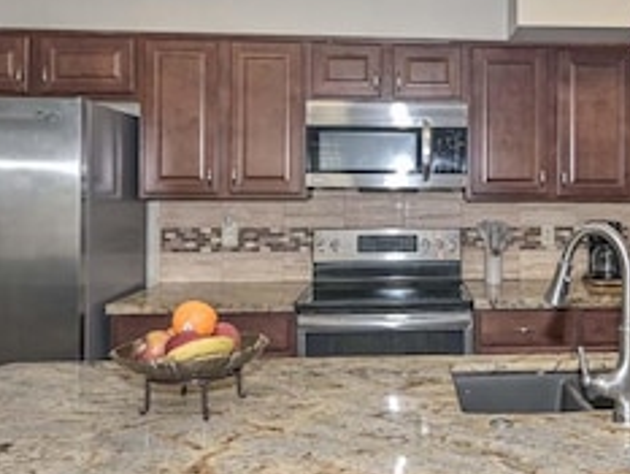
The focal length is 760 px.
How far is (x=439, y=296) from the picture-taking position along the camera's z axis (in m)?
3.37

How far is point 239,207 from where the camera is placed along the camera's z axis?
389 centimetres

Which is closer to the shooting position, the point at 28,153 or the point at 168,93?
the point at 28,153

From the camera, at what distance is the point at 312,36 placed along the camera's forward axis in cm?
353

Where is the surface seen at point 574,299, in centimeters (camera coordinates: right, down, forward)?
(115, 28, 322)

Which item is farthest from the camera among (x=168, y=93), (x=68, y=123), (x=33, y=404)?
(x=168, y=93)

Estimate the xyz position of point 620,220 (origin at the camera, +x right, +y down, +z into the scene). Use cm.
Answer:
(160, -8, 373)

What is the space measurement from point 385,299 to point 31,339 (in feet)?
4.48

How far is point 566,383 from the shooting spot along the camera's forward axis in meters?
1.82

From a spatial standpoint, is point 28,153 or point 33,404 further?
point 28,153

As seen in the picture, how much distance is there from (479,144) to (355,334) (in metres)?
1.06

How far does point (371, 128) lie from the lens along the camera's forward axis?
349 cm

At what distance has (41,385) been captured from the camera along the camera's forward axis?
6.08 feet

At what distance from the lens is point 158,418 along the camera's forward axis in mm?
1548

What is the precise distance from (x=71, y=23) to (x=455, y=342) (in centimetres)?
222

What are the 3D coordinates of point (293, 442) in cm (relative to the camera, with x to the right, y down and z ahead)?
(-3, 36, 138)

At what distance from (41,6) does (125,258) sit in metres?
1.18

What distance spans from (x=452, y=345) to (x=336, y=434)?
1871 mm

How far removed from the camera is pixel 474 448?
4.29 ft

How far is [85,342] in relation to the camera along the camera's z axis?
3132 millimetres

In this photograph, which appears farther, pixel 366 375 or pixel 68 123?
pixel 68 123

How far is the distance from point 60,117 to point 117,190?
47 cm

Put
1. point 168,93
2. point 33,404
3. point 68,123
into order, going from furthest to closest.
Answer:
1. point 168,93
2. point 68,123
3. point 33,404
